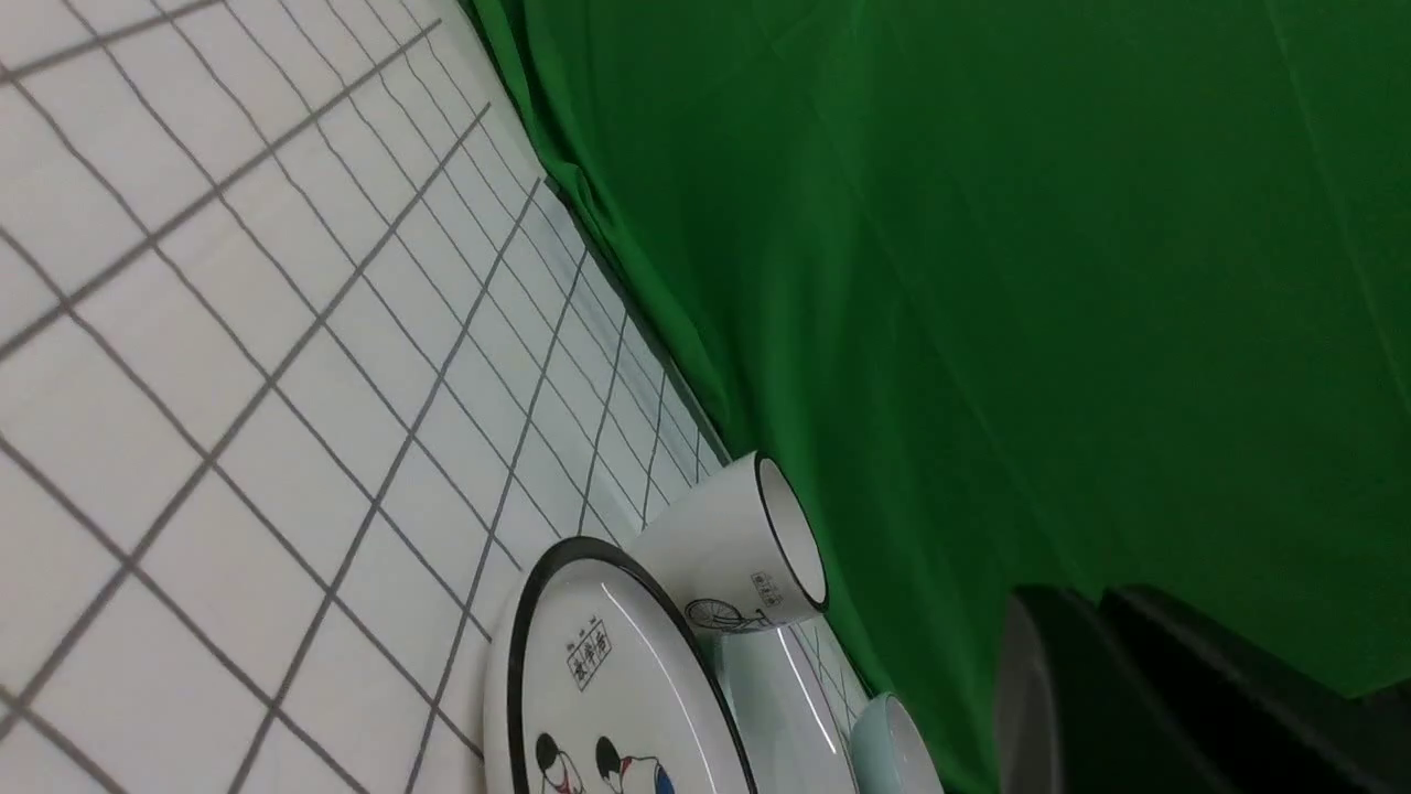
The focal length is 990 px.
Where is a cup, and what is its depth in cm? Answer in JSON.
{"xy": [728, 549], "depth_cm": 41.7}
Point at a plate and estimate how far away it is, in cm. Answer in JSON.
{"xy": [610, 720], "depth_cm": 36.9}
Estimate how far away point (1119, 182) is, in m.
0.627
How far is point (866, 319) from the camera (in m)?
0.667
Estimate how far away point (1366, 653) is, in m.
0.796
